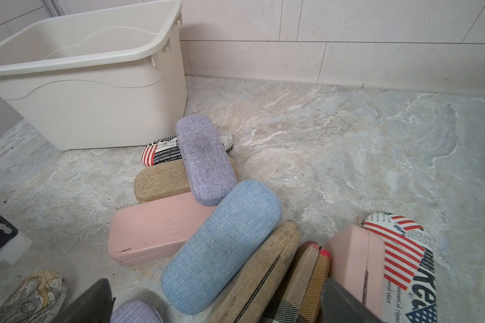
> So is the pink case @ (355, 246) left of the fingers, or right of them?
Right.
> Forward distance along the gripper's pointing direction, fingertips to the pink case @ (355, 246) (cm)?
Approximately 8.3 centimetres.
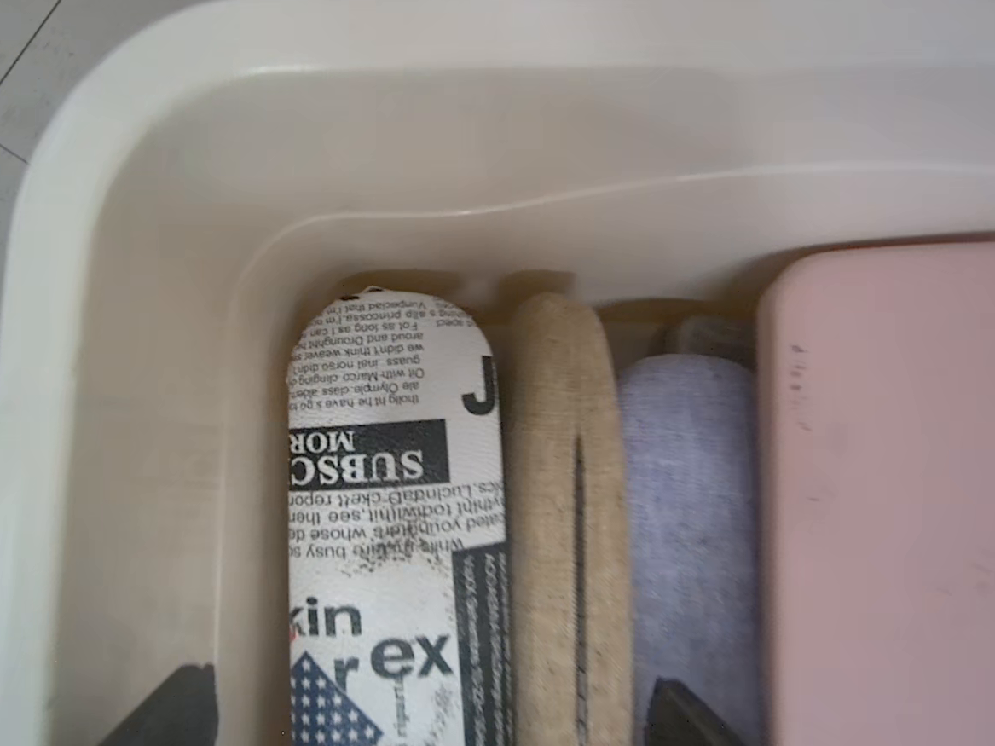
> So is the pink case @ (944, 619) left of the fingers, or right of them?
Right.
> Forward distance along the gripper's pointing direction, fingertips to the pink case (cm)?
Approximately 3.9 centimetres.
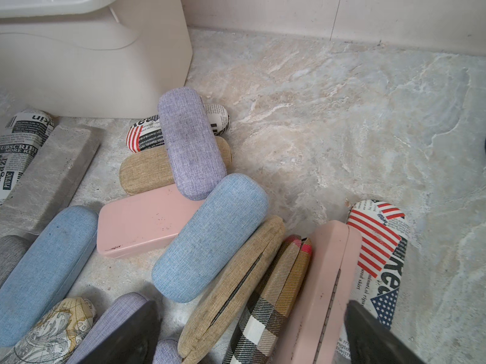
> So is the smooth pink case @ (141, 221) left of the fingers, or right of them?
Left.
> Forward distance along the gripper's pointing direction, fingertips to the plaid case @ (271, 302) (cm)?
Approximately 6.2 centimetres.
